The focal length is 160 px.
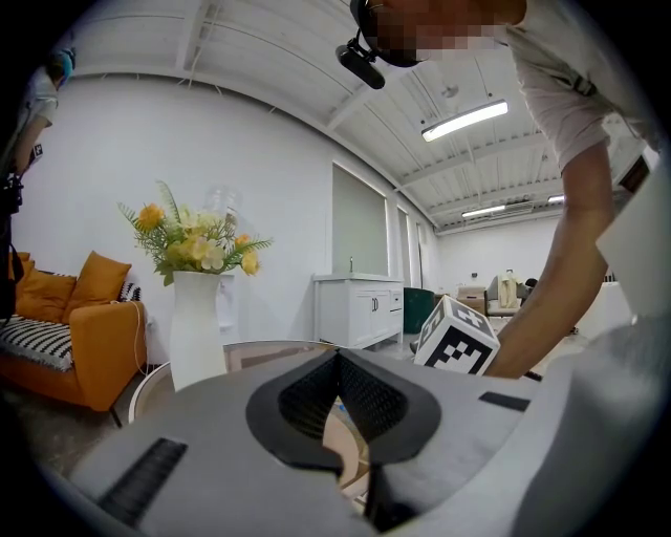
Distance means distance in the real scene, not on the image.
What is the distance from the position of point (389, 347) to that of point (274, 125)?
295.0 cm

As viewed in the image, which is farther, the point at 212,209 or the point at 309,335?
the point at 309,335

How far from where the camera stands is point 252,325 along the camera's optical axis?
115.9cm

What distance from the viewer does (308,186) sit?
5.540 feet

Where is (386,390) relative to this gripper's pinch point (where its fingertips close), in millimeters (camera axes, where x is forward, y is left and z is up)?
(-52, -14, -1)

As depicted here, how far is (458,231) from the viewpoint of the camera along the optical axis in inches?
170.17

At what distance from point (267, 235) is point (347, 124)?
2.015 metres

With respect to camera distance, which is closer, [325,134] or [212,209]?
[212,209]

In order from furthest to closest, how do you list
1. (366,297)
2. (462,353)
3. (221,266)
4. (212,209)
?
(366,297)
(212,209)
(221,266)
(462,353)

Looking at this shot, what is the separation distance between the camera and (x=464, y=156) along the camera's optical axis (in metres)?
1.987

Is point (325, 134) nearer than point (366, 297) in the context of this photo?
No

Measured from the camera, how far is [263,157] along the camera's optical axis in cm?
133.5

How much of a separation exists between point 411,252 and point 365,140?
8.639ft

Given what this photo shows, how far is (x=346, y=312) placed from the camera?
4.112ft

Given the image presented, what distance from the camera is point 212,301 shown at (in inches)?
8.29

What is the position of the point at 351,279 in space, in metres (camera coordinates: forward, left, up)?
(1.268, -0.125, -0.095)

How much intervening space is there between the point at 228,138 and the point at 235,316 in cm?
161.2

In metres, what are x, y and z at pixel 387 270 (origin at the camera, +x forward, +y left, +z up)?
(2.772, -0.921, -0.041)

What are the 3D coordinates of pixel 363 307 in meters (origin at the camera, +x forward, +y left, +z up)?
(1.342, -0.235, -0.350)

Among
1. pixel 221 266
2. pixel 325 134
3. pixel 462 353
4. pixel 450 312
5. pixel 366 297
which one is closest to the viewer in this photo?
pixel 462 353

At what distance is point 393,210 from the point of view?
119.47 inches

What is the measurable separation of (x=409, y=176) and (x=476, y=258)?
135.11 inches

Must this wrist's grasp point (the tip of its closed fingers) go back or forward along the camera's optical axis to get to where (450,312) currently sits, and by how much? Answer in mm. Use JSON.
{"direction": "forward", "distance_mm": 22}

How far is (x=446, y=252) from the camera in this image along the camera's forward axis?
15.134 ft

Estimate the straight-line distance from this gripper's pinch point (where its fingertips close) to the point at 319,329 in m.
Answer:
1.491

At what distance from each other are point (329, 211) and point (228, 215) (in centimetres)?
121.8

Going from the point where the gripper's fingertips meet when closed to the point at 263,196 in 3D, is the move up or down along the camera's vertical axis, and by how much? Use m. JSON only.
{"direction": "up", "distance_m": 0.720}
